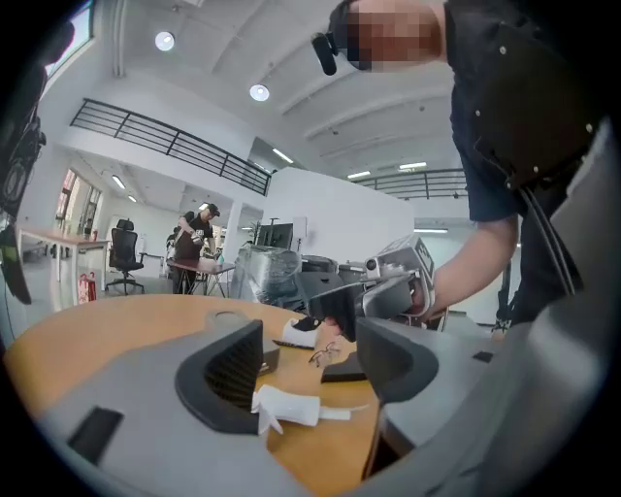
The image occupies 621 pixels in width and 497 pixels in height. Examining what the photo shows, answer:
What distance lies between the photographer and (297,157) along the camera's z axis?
7643 millimetres

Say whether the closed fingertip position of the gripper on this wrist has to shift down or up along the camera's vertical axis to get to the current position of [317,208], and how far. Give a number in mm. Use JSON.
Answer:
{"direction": "up", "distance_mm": 1195}

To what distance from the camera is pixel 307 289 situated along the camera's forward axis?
4.241 ft

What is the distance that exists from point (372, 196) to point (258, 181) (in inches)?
204.98

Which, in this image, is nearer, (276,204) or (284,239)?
(284,239)

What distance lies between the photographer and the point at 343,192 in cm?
397.5

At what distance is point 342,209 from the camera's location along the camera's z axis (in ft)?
12.897

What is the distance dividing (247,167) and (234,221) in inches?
105.52

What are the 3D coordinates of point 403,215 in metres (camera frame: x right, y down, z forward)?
(2.107, -0.671, 2.930)

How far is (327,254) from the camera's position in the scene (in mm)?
3985

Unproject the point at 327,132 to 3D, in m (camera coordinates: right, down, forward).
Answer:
(1.004, -6.309, 6.983)

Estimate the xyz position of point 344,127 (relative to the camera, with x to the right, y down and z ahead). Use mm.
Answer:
(1888, -6267, 6461)

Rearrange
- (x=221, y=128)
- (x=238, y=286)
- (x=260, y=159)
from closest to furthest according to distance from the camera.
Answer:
(x=238, y=286), (x=221, y=128), (x=260, y=159)

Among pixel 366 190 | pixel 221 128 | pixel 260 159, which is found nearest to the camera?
pixel 366 190

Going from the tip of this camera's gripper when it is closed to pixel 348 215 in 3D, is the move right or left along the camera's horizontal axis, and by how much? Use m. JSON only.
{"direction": "right", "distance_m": 1.036}

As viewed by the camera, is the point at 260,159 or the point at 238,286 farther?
the point at 260,159

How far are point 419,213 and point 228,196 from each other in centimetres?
721.3

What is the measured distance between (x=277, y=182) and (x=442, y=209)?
6527 millimetres

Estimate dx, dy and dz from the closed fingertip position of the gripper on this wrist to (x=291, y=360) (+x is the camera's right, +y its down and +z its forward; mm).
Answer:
(-82, 427, 399)

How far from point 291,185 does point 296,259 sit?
4174 mm

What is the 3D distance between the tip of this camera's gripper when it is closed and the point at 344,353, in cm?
72.3

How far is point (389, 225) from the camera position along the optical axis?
10.120ft

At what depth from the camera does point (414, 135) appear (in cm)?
556.7

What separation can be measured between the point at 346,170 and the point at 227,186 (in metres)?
8.447

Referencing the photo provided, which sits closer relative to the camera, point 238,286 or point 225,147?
point 238,286

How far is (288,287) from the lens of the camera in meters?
1.927

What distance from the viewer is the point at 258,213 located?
6749 millimetres
